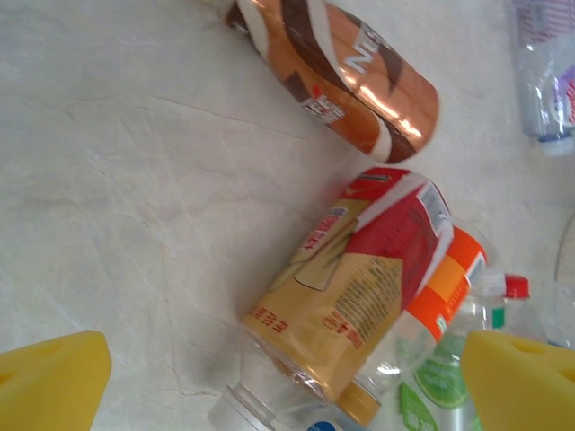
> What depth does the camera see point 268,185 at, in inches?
8.7
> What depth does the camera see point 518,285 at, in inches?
13.5
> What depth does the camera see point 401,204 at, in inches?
8.0
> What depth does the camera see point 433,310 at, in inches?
9.1
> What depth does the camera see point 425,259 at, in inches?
8.2
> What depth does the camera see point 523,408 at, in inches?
2.8
